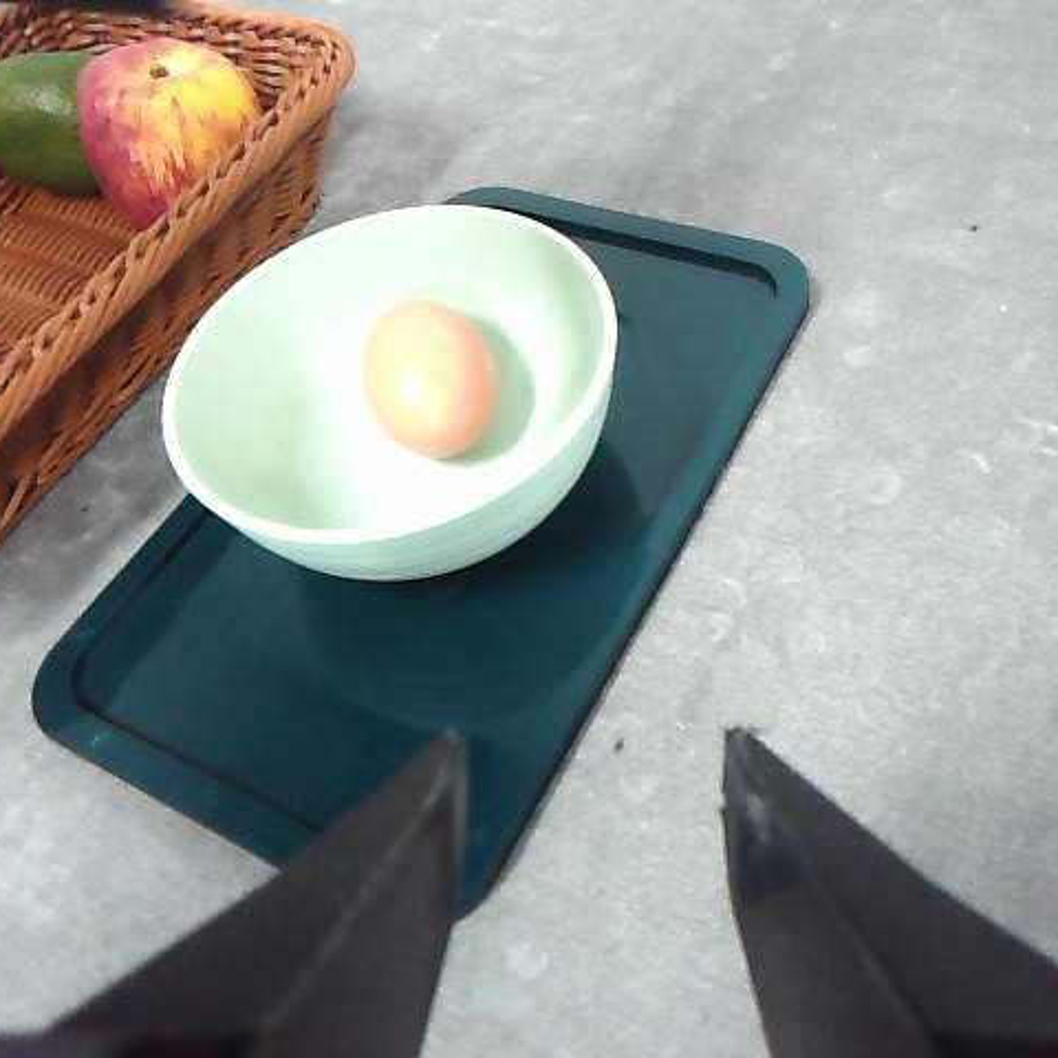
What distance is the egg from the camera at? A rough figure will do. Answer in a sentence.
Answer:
Looking through the camera, the egg is about 31 cm away.
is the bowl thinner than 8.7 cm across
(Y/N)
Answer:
N.
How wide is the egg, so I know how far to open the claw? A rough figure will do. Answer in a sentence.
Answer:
The egg has a width of 4 cm.
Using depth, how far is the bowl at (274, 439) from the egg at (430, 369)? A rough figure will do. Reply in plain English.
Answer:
Straight-line distance, the bowl at (274, 439) to the egg at (430, 369): 6 cm.
